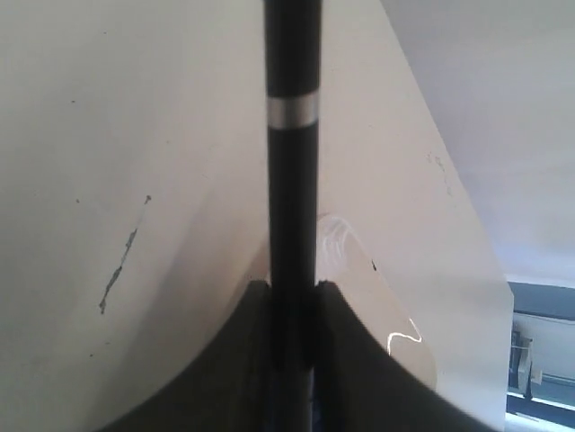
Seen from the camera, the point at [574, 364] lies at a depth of two hundred fifty-two centimetres.
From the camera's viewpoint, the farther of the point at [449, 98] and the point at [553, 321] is the point at [553, 321].
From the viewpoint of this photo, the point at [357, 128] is thirty centimetres away.
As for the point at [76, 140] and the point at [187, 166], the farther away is the point at [187, 166].
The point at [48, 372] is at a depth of thirteen centimetres.
